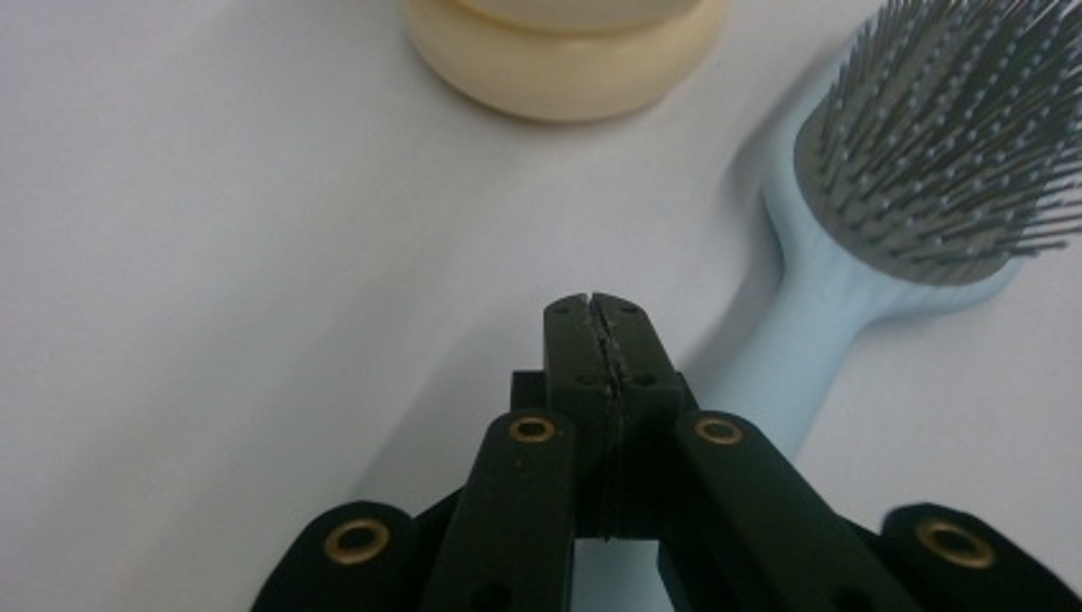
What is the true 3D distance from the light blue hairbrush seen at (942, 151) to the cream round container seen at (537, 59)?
4.2 inches

